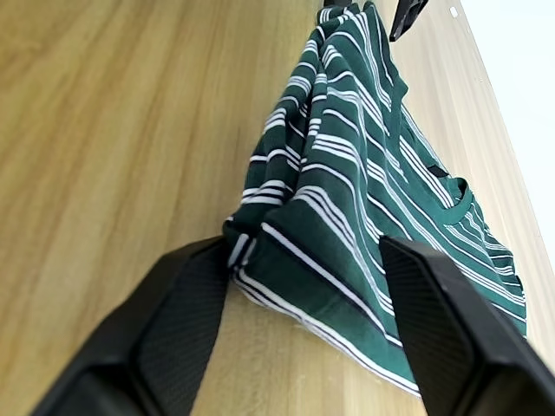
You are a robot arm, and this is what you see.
The nearer to the camera, of the point at (x=224, y=139) and the point at (x=292, y=25), is the point at (x=224, y=139).
From the camera, the point at (x=345, y=56) is more distant than the point at (x=80, y=175) by 8.3 cm.
The point at (x=216, y=319) has a depth from the camera of 8.8 cm.
In this image, the depth of the point at (x=389, y=237) is roughly 9.3 cm.
The depth of the point at (x=436, y=269) is 6.8 cm.
The segment joining the point at (x=216, y=319) and the point at (x=224, y=139) has a length of 8.7 cm.
